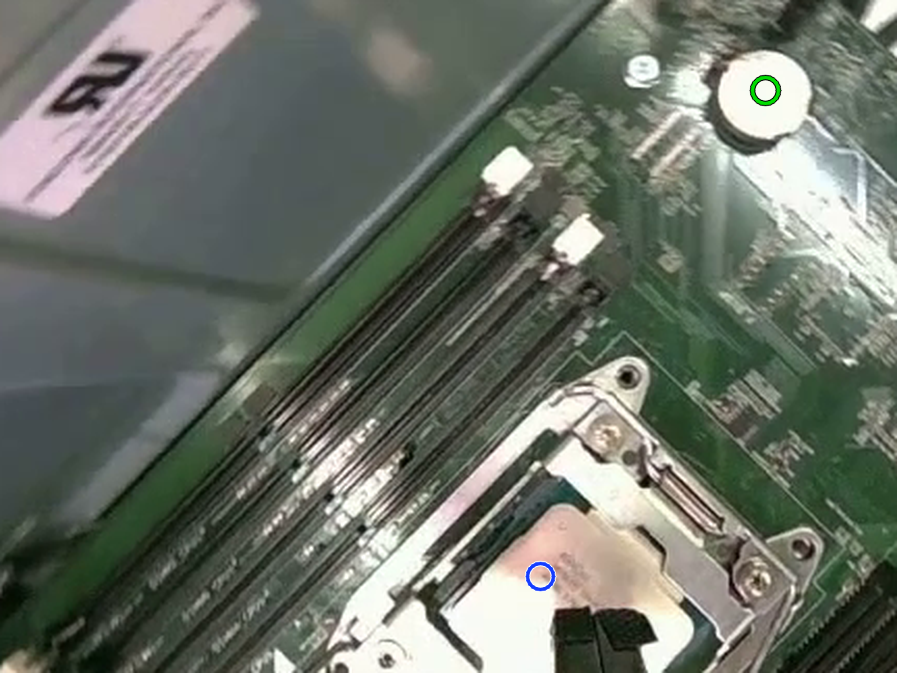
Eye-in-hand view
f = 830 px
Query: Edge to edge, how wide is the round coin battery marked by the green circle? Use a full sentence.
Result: The round coin battery marked by the green circle is roughly 2.3 cm across.
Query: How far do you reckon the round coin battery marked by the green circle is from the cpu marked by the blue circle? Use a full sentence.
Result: The Euclidean distance from the round coin battery marked by the green circle to the cpu marked by the blue circle measures 11.8 cm.
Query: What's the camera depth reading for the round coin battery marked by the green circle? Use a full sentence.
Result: The z-distance from the camera to the round coin battery marked by the green circle is 18.3 cm.
